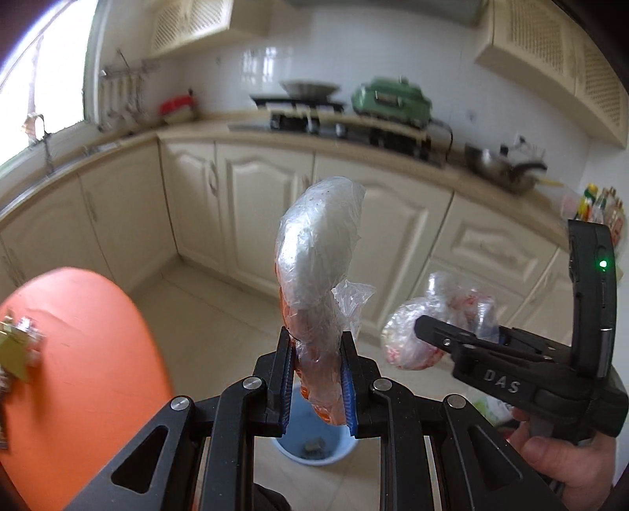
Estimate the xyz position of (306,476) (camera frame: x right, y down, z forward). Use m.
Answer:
(-0.032, 0.647, 0.582)

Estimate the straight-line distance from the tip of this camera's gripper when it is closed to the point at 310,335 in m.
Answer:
0.035

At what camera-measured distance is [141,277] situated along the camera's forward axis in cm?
105.5

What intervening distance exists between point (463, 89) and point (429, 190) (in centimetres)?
65.6

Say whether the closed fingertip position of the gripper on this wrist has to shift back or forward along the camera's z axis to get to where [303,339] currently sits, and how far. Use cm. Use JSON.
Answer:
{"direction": "back", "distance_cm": 3.3}

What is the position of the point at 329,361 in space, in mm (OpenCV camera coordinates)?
(6, 39, 103)

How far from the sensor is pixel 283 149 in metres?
0.787

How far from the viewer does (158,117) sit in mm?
1154

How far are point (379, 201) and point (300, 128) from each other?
0.404 meters

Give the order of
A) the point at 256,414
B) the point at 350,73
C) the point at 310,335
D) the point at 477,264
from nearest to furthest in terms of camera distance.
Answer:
the point at 256,414 < the point at 310,335 < the point at 477,264 < the point at 350,73

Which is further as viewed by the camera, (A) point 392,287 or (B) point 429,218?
(A) point 392,287

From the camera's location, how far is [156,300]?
101.9cm

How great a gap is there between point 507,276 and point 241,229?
3.657 feet

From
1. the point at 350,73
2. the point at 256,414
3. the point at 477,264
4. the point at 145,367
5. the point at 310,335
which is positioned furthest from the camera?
the point at 350,73

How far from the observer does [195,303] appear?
105.2 cm

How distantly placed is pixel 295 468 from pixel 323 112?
4.100 feet

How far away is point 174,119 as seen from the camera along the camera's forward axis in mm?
1169

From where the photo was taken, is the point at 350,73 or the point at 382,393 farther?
the point at 350,73

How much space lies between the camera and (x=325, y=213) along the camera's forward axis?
0.296ft

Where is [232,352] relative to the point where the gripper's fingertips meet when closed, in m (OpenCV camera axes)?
(-0.332, 0.281, 0.770)

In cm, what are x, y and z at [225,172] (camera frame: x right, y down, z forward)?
(-38.7, -42.6, 93.7)

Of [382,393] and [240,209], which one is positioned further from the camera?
[240,209]

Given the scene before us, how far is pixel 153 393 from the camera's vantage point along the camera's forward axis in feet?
0.430

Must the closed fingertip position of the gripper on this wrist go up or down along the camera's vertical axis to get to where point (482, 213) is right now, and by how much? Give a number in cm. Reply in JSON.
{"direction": "up", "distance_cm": 21.3}

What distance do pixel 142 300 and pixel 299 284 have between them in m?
1.271

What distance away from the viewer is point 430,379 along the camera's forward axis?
0.906 metres

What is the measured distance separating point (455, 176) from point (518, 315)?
0.588 metres
